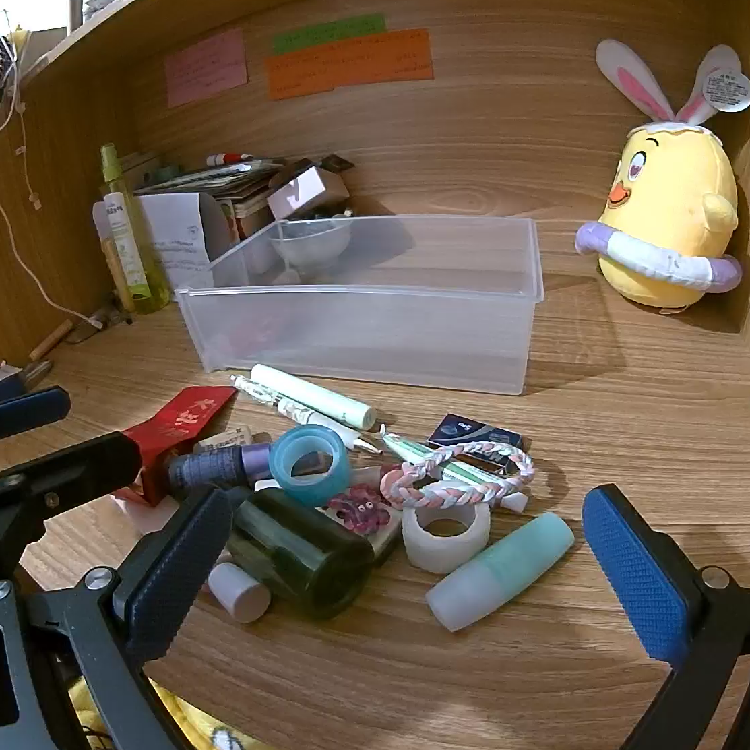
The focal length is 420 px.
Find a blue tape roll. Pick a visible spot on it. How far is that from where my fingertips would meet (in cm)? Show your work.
Where the fingertips would meet: at (410, 487), depth: about 12.9 cm
Blue tape roll: at (303, 441), depth: about 20.5 cm
Forward = object depth - fingertip depth = 20.5 - 12.9 = 7.6 cm
Right of the fingertips: about -5.3 cm
Down from the fingertips: about -0.2 cm
Straight-line distance = sqrt(forward^2 + right^2 + down^2) = sqrt(7.6^2 + (-5.3)^2 + (-0.2)^2) = 9.3 cm
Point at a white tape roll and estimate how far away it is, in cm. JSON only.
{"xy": [434, 553], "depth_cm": 16.1}
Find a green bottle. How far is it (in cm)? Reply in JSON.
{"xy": [145, 279], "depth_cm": 42.0}
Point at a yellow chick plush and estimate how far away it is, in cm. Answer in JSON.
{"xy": [666, 224], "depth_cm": 26.7}
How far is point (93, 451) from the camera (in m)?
0.104
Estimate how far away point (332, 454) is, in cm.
20.0
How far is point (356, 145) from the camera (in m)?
0.444
